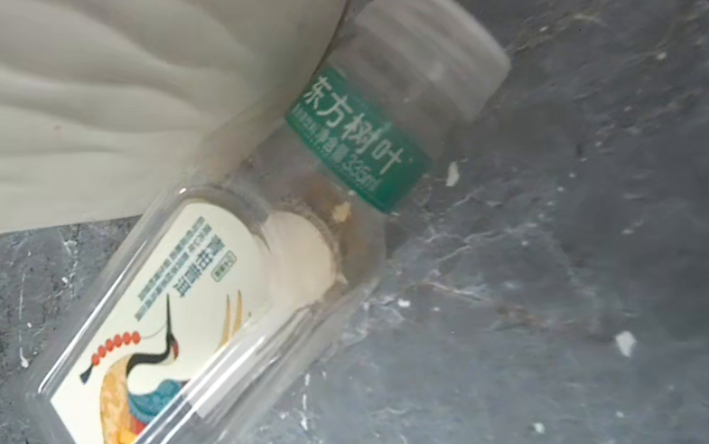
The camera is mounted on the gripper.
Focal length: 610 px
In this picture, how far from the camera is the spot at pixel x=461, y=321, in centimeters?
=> roughly 19.6 cm
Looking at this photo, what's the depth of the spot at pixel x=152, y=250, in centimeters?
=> roughly 15.8 cm
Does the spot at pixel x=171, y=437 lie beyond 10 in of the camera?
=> no
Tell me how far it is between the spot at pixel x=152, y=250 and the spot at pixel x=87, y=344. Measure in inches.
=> roughly 1.3 in
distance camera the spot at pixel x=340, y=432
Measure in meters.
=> roughly 0.207 m
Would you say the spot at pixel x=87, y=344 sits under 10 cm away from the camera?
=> no
